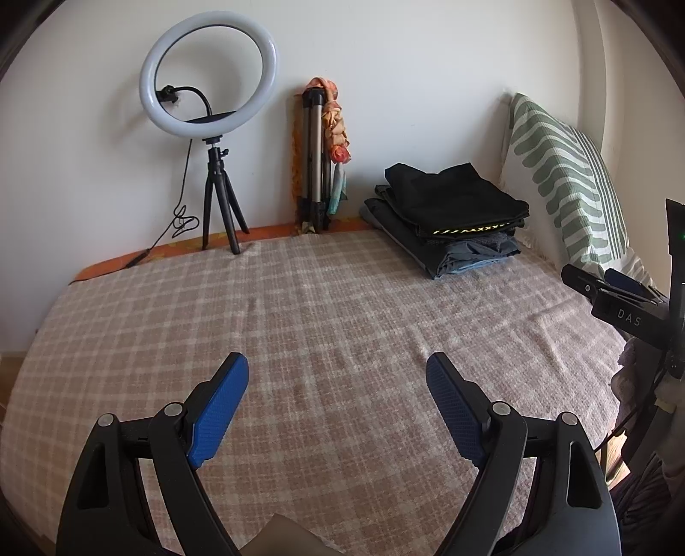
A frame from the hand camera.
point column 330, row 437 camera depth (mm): 211
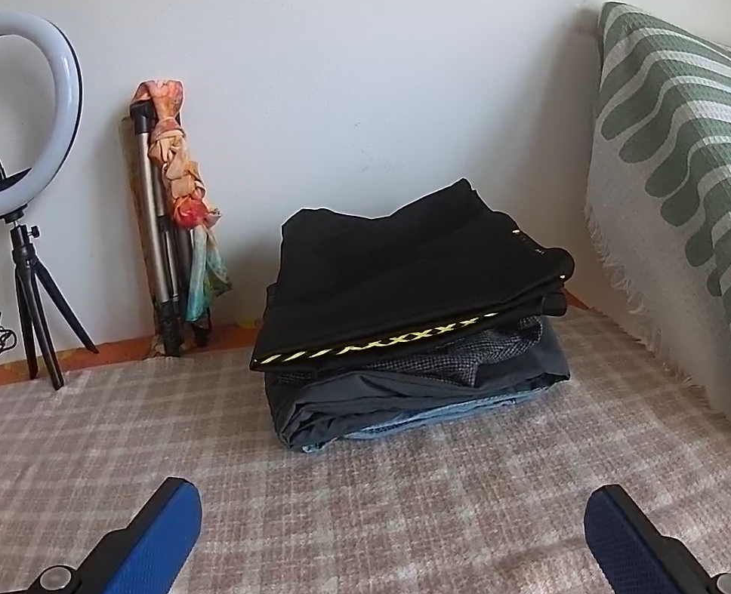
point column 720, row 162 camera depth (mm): 356
